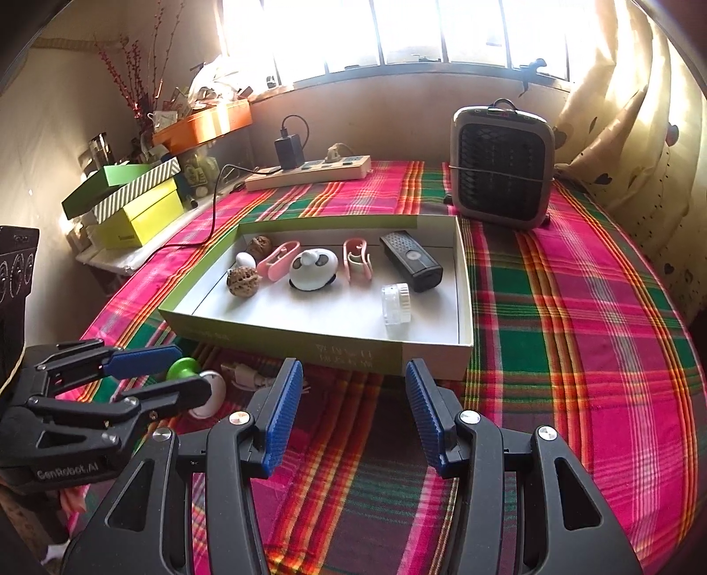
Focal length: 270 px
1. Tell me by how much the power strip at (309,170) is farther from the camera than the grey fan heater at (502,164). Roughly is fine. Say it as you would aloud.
two hundred thirty-three millimetres
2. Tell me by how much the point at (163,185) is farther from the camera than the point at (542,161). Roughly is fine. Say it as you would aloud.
two hundred fifty-four millimetres
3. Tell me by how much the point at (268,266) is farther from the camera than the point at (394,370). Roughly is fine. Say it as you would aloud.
ninety-eight millimetres
